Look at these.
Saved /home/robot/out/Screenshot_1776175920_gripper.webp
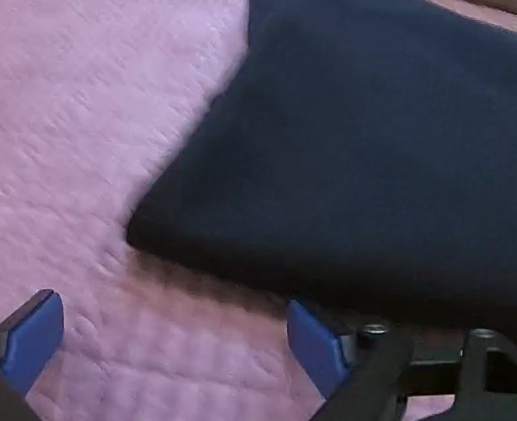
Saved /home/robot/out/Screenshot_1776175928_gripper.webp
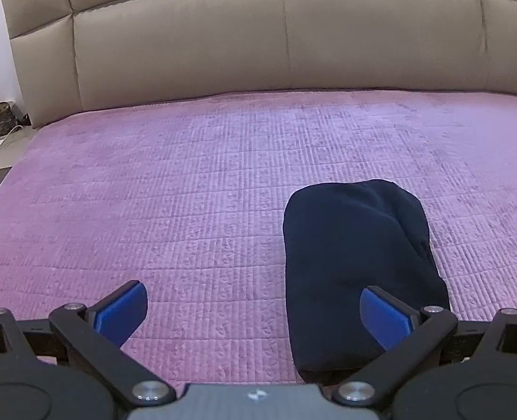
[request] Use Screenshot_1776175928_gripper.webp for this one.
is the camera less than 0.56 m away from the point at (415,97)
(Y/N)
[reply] N
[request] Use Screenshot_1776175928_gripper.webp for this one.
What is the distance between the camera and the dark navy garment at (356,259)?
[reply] 0.434 m
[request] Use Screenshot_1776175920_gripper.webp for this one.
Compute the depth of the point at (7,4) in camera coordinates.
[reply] 0.376 m
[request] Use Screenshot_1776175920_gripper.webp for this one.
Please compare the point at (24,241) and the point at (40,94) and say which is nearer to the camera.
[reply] the point at (24,241)
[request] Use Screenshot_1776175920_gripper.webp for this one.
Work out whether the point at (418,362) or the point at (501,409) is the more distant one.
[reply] the point at (418,362)
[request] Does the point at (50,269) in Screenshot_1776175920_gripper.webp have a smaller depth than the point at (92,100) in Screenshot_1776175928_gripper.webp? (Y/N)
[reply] Y
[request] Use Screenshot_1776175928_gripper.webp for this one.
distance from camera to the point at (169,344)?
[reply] 0.473 m
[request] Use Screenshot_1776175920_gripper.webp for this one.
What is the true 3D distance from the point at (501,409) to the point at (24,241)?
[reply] 0.174 m
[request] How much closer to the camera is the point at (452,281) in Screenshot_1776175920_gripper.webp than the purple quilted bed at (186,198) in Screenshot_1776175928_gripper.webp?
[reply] 0.546 m
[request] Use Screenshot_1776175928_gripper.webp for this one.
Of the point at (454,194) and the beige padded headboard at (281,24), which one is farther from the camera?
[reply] the beige padded headboard at (281,24)
